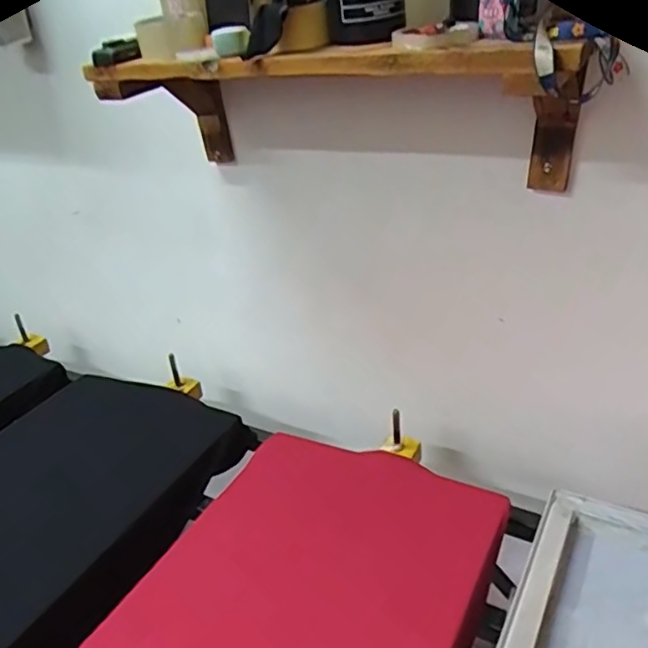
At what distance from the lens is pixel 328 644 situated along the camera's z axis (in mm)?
749

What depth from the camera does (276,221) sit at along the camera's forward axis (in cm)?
133.4

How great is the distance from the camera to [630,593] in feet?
2.460

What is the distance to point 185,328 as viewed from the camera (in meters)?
1.386

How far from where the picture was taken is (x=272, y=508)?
3.124 ft

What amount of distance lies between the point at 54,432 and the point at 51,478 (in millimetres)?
86

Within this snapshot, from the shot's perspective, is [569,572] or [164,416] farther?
[164,416]

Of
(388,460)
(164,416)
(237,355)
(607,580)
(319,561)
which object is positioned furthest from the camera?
(237,355)

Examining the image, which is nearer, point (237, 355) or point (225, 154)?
point (225, 154)

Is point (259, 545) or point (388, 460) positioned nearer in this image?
point (259, 545)

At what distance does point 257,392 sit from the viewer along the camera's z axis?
1.497m

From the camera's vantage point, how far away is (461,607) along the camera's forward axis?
2.514ft

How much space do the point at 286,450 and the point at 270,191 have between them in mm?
524

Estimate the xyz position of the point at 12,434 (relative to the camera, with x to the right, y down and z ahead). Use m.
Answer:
(-0.585, 0.208, 1.172)

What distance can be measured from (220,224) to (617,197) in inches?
29.23

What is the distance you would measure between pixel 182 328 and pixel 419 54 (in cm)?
88.7

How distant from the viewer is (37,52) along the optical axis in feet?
4.332

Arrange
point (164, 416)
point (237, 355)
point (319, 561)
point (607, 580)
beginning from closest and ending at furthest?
1. point (607, 580)
2. point (319, 561)
3. point (164, 416)
4. point (237, 355)

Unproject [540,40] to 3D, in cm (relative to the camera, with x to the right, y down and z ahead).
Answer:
(20.9, -27.3, 60.0)

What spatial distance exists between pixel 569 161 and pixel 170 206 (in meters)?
0.722

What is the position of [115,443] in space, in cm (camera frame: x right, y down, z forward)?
(-42.1, 24.2, 126.0)

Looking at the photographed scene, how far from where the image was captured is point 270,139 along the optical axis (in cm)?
114.4

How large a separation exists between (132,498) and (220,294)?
0.471 metres
